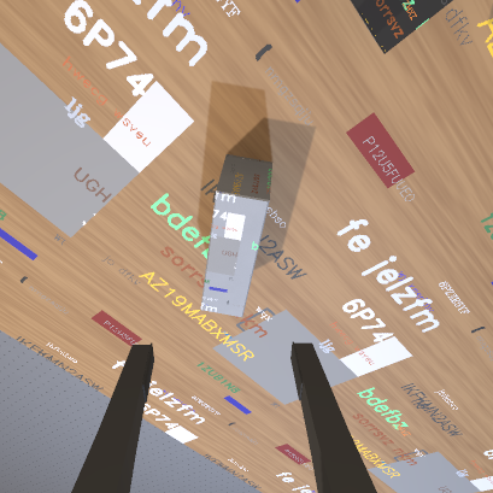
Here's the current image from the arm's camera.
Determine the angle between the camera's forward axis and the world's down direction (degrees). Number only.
37

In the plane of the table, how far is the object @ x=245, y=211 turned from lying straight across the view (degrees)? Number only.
81

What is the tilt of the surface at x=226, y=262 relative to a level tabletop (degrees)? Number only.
0

